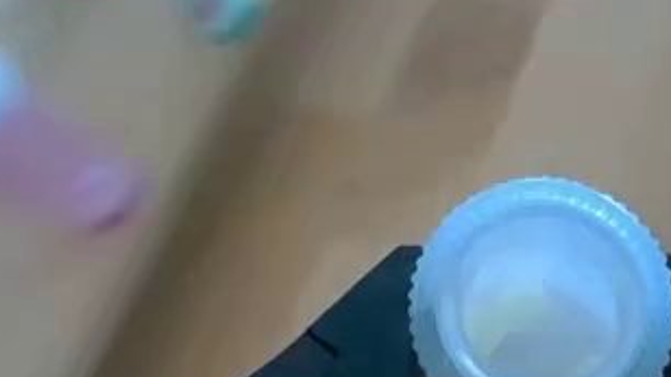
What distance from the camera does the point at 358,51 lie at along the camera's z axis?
0.964 feet

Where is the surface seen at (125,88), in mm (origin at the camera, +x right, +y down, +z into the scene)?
(-69, -34, 256)

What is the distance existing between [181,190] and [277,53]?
0.286 feet

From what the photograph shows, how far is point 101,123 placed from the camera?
9.96 inches

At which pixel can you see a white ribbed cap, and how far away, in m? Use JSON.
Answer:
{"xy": [539, 308], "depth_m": 0.085}

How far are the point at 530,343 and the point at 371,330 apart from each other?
0.068 feet

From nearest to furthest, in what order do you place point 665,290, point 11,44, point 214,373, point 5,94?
point 665,290
point 5,94
point 214,373
point 11,44

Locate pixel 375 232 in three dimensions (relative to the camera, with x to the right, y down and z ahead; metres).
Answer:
(0.015, 0.016, 0.260)

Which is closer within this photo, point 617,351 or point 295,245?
point 617,351

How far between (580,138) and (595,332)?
0.182 meters

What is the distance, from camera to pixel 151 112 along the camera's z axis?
0.250 meters

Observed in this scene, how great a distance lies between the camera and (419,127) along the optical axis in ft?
0.893

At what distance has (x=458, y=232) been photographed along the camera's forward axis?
0.286 feet

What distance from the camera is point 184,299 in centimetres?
27.0

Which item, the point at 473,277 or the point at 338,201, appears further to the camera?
the point at 338,201

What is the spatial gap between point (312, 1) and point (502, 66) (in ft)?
0.295

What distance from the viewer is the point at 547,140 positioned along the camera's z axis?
25.5 cm

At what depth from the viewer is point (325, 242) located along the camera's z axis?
26.4 centimetres
